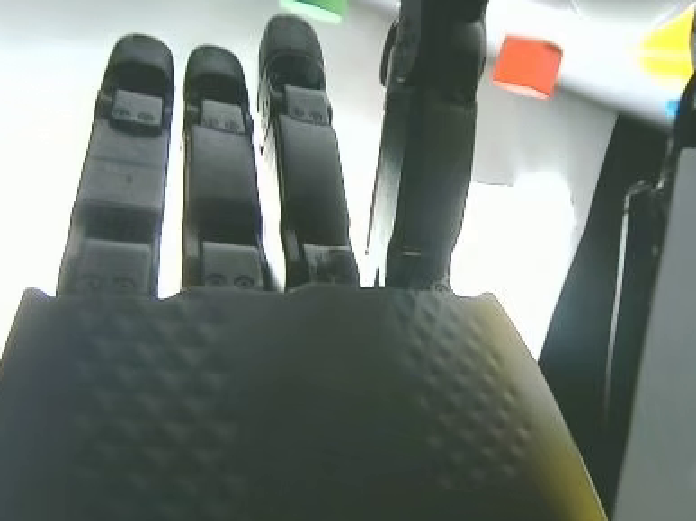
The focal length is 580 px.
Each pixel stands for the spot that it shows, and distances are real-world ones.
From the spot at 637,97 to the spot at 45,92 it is 17.0 inches.
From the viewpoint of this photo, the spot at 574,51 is 14.1 inches away.
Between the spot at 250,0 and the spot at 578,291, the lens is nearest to the spot at 250,0.
